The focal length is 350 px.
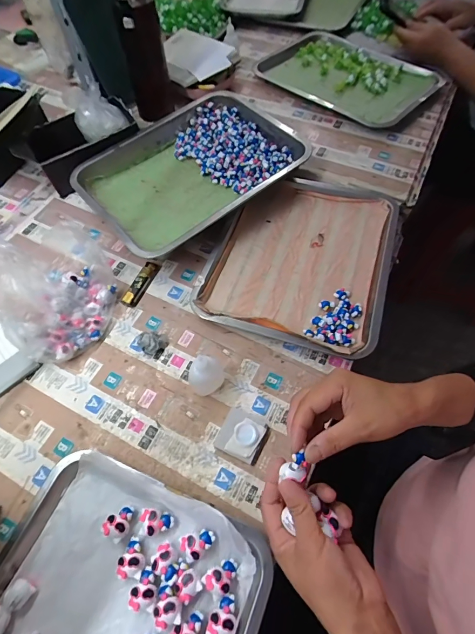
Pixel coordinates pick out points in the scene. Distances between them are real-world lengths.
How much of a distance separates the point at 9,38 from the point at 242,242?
2.604ft

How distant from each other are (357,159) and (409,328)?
0.909m

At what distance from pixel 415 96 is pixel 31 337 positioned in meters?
0.778

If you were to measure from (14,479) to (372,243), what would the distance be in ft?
1.878

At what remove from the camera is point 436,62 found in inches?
26.91

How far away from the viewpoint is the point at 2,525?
377 millimetres

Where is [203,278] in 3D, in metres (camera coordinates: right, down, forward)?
(-0.050, -0.057, 0.512)

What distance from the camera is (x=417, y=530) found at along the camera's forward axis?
1.261 feet

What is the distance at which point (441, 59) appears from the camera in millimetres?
683

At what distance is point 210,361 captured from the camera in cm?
40.5

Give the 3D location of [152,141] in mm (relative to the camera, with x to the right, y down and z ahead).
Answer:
(-152, -315, 624)

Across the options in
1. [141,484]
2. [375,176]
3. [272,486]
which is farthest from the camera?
[375,176]

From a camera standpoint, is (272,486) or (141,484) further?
(141,484)

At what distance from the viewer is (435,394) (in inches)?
12.92

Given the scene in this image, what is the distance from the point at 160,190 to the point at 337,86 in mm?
414

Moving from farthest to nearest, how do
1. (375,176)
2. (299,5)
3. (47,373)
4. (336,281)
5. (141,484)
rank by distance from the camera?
(299,5) → (375,176) → (336,281) → (47,373) → (141,484)

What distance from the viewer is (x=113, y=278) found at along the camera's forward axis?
53.0 centimetres

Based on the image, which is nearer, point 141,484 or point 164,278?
point 141,484

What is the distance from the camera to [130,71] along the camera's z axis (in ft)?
1.979

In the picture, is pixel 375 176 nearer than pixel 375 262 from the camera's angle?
No

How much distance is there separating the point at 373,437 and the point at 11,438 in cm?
41.6

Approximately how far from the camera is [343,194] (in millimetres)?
575

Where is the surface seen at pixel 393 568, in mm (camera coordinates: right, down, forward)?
(169, 272, 376)
